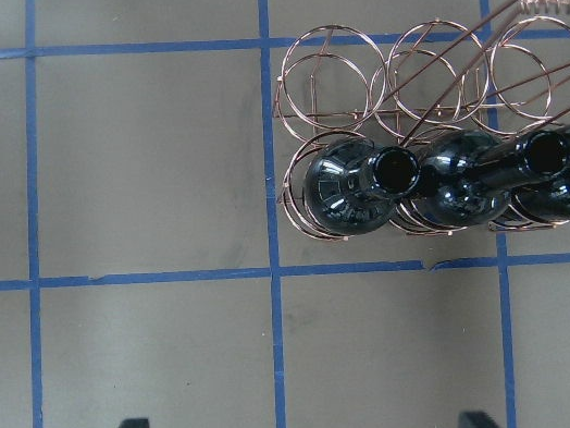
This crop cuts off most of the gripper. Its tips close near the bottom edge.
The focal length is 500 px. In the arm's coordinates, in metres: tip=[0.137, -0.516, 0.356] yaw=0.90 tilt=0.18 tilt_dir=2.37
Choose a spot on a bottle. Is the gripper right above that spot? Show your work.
Bottle: pixel (470, 169)
Going straight down, the gripper lands at: (271, 328)
Gap right in the image ≈ 0.130 m
Gap up in the image ≈ 0.119 m
Image right, in the arm's axes = (cos(yaw), sin(yaw)) = (cos(0.90), sin(0.90)) = (0.622, 0.783)
Image up, in the arm's axes = (-sin(yaw), cos(yaw)) = (-0.783, 0.622)
Move = gap right × image right + gap up × image up = 0.130 × (0.622, 0.783) + 0.119 × (-0.783, 0.622) = (-0.012, 0.176) m
Target = tip + move = (0.137, -0.516) + (-0.012, 0.176) = (0.125, -0.340) m
Distance to move = √((-0.012)² + 0.176²) = 0.176 m
Lined up (within 0.02 m)? 0.176 ≥ 0.02, so no
